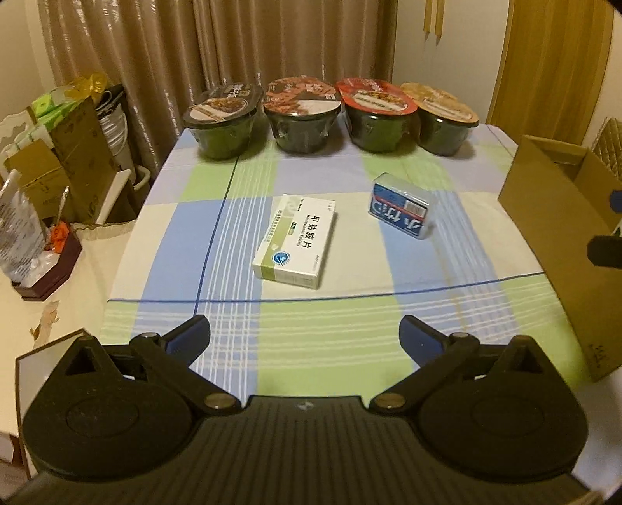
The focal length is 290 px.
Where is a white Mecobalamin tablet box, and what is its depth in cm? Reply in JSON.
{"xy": [292, 248], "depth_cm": 31.4}
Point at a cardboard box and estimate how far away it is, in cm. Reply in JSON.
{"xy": [551, 200], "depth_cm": 27.8}
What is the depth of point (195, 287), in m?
0.311
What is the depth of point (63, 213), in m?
0.712
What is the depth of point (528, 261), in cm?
32.3
